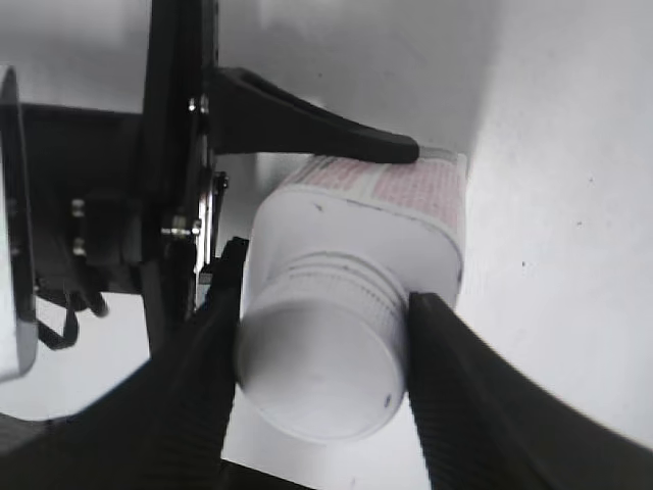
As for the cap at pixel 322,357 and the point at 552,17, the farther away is the point at 552,17.
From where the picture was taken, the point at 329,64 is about 0.191 m away.
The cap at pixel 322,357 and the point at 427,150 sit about 0.110 m from each other.
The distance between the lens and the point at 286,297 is 0.099 m.
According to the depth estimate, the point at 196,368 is 0.086 m from the camera.
